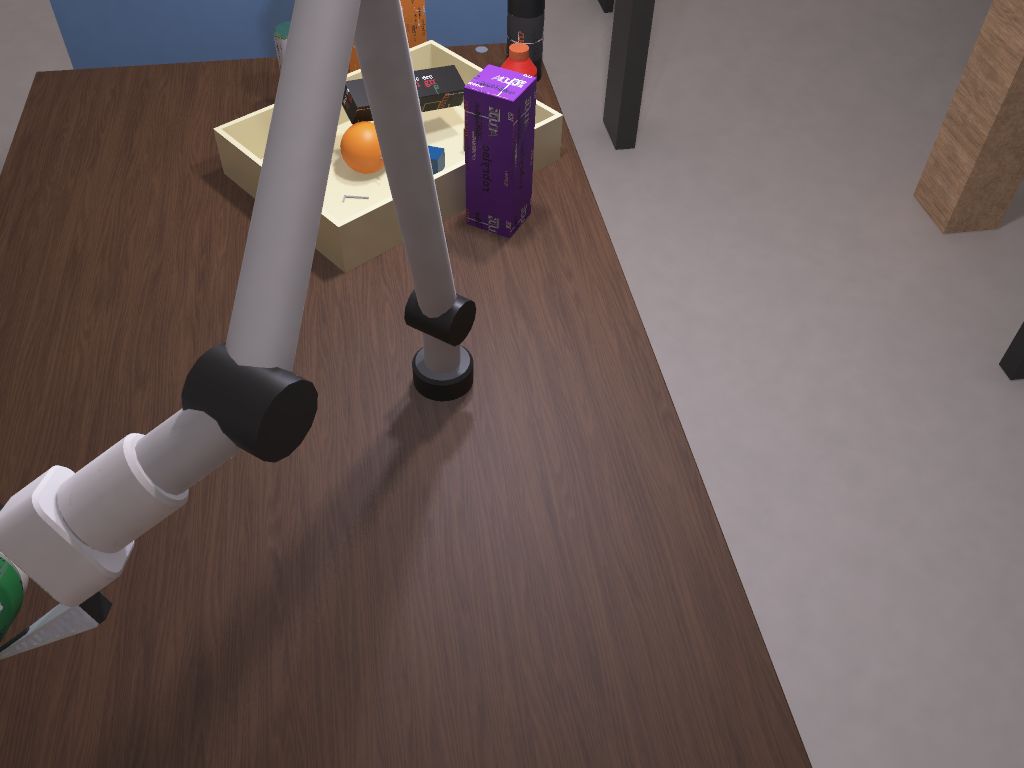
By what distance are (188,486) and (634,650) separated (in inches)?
18.64

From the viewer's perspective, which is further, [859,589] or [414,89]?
[859,589]

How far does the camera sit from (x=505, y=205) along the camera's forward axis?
1.240 m

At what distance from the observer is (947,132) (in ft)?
8.395

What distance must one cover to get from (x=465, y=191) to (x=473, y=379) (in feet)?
1.113

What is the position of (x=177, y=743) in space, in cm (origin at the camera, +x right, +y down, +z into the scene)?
(-28.8, 30.9, 79.8)

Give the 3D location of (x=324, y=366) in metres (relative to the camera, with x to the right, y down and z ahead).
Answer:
(-0.223, -0.021, 1.105)

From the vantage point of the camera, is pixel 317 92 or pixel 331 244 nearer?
pixel 317 92

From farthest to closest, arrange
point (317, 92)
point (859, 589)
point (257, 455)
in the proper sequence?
point (859, 589)
point (317, 92)
point (257, 455)

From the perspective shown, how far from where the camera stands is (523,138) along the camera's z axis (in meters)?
1.192

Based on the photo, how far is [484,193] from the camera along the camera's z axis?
48.93 inches

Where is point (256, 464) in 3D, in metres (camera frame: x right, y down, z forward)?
(-0.276, 0.087, 1.003)

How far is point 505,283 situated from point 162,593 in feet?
1.858

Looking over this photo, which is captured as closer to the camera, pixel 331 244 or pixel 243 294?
pixel 243 294

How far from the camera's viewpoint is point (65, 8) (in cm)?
171.1

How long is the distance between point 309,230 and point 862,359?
1.979m

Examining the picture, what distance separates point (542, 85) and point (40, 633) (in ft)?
4.015

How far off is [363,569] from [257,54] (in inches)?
50.83

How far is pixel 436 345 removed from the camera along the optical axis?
102.1 cm

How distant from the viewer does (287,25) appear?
1.400 m

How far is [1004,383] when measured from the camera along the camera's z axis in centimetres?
224.1

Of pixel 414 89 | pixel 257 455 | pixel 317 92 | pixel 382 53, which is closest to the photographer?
pixel 257 455

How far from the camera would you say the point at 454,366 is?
3.455 feet
